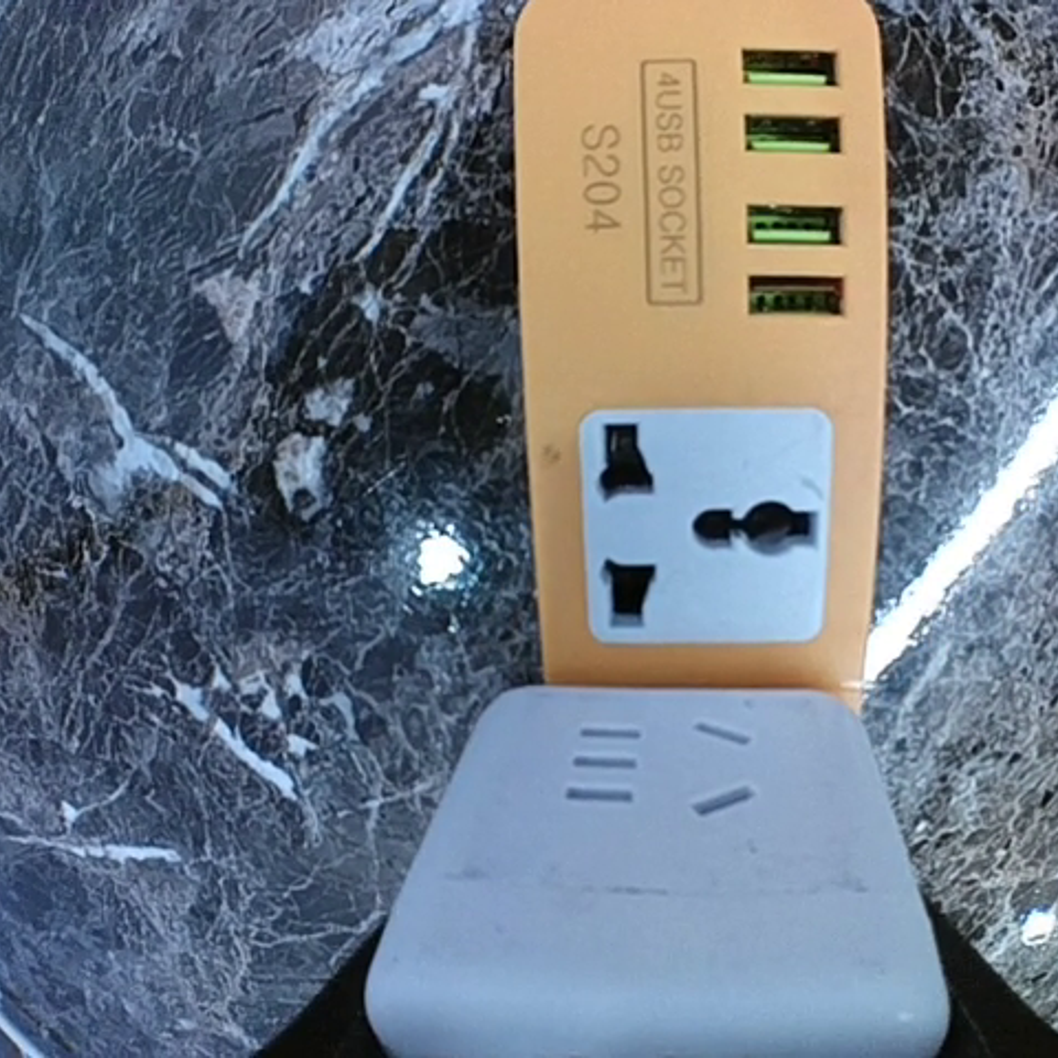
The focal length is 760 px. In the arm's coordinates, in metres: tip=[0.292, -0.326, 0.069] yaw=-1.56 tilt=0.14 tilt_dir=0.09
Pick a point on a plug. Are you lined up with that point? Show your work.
Plug: at (655, 871)
Going straight down, the gripper lands at: (662, 721)
Gap right in the image ≈ -0.001 m
Gap up in the image ≈ 0.026 m, after correcting for the viewing angle (in raw pixels, the point is below the landing spot)
Image right, in the arm's axes = (cos(yaw), sin(yaw)) = (cos(-1.56), sin(-1.56)) = (0.011, -1.000)
Image up, in the arm's axes = (-sin(yaw), cos(yaw)) = (1.000, 0.011)
Move = gap right × image right + gap up × image up = -0.001 × (0.011, -1.000) + 0.026 × (1.000, 0.011) = (0.026, 0.001) m
New position = tip + move = (0.292, -0.326) + (0.026, 0.001) = (0.318, -0.325) m
Length of the move = √(0.026² + 0.001²) = 0.026 m
Lined up (within 0.02 m)? 0.026 ≥ 0.02, so no
